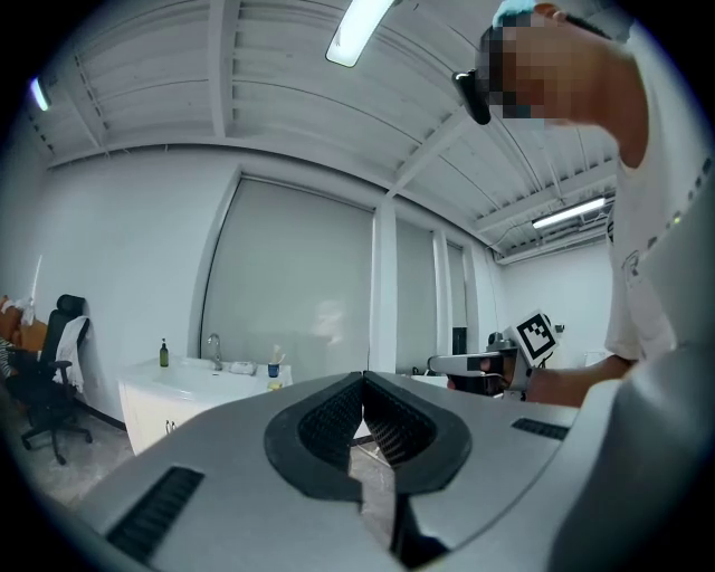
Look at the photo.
distance from camera to the surface at (336, 154)	1.42 m
pixel of the blue cup	(273, 368)
camera-to-surface at (282, 137) distance	1.21 m
